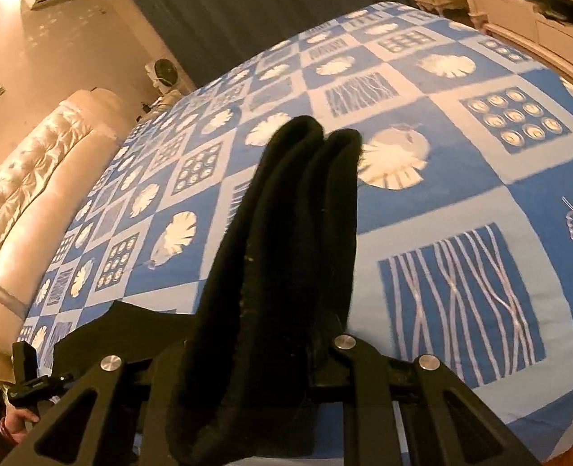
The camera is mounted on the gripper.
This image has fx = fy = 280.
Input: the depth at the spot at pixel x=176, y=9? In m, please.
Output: Roughly 1.987 metres from the viewpoint.
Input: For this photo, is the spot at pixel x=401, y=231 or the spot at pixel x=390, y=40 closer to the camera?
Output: Pretty sure it's the spot at pixel x=401, y=231.
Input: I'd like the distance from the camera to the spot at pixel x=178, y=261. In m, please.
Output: It's about 0.478 metres away.
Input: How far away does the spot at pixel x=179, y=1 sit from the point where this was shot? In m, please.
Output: About 1.924 metres from the camera.
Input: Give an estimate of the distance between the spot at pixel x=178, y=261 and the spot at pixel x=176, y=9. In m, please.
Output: 2.935 metres or so.
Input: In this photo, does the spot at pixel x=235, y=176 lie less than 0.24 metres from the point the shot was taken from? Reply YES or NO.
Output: NO
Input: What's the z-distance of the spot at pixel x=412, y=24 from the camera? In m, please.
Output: Depth: 0.674 metres.
